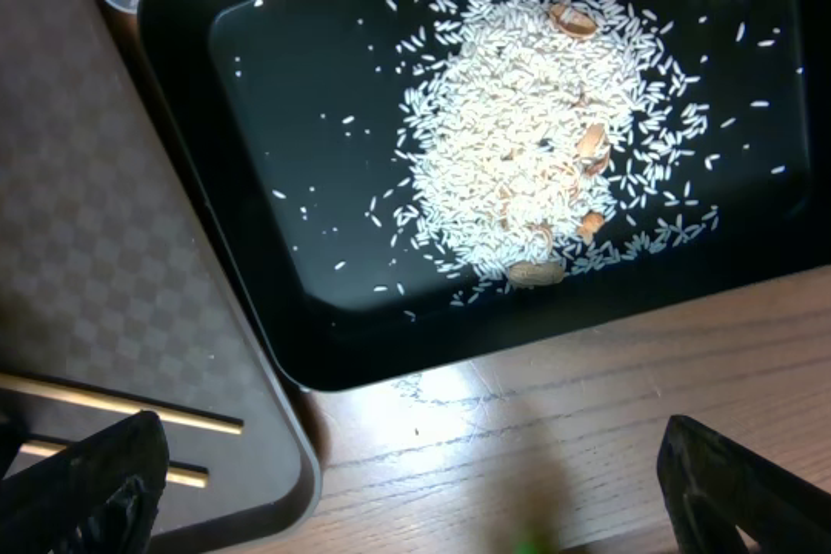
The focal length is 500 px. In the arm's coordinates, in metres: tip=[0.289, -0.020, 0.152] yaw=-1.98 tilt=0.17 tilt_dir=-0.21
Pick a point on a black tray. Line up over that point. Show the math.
Black tray: at (813, 216)
Going straight down, the gripper lands at: (418, 258)
Gap right in the picture ≈ 0.187 m
Gap up in the picture ≈ 0.023 m
Picture right, in the arm's axes = (cos(yaw), sin(yaw)) = (cos(-1.98), sin(-1.98)) = (-0.398, -0.917)
Picture up, in the arm's axes = (-sin(yaw), cos(yaw)) = (0.917, -0.398)
Move = gap right · picture right + gap up · picture up = 0.187 · (-0.398, -0.917) + 0.023 · (0.917, -0.398) = (-0.053, -0.181) m
Target = tip + move = (0.289, -0.020) + (-0.053, -0.181) = (0.236, -0.201) m
Distance to move = √((-0.053)² + (-0.181)²) = 0.189 m
Already lined up (within 0.02 m)? 0.189 ≥ 0.02, so no
